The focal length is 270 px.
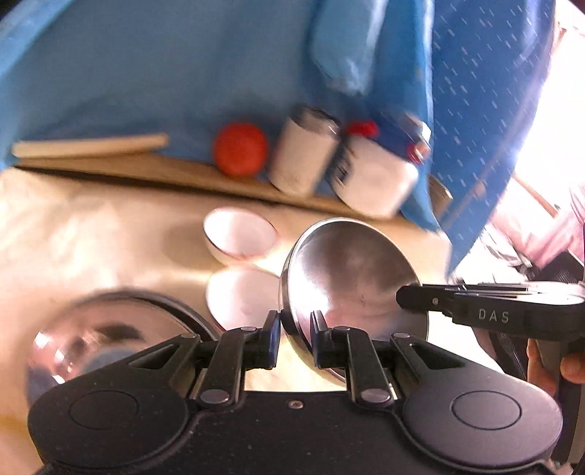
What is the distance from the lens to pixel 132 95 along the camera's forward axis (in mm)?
270

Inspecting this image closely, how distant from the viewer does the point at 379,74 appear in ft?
1.087

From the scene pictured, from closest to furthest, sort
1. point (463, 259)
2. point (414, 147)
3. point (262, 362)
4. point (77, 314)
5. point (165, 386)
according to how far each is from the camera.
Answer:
point (165, 386) < point (262, 362) < point (77, 314) < point (414, 147) < point (463, 259)

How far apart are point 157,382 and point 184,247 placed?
0.265 m

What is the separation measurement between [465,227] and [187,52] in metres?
0.615

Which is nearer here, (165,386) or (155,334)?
(165,386)

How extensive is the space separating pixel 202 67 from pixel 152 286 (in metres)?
0.270

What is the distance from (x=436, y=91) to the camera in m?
0.373

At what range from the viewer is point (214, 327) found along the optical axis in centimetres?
24.1

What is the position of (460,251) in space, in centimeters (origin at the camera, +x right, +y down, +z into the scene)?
(38.8, -0.1, 55.9)

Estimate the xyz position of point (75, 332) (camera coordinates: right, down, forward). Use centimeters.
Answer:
(-18.0, 6.6, 16.3)

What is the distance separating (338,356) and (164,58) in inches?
14.47

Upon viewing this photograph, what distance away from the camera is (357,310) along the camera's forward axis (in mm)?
198

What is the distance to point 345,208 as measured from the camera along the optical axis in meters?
0.387

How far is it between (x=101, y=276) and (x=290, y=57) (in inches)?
12.65

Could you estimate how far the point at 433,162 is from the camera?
48.5 cm

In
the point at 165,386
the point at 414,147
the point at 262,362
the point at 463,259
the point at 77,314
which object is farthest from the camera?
the point at 463,259

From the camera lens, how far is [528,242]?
1.714 m

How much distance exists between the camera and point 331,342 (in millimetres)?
106

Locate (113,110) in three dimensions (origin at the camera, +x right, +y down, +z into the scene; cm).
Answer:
(-24.6, -19.0, 27.2)

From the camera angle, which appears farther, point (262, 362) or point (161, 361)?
point (262, 362)

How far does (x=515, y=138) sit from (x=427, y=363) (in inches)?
23.00
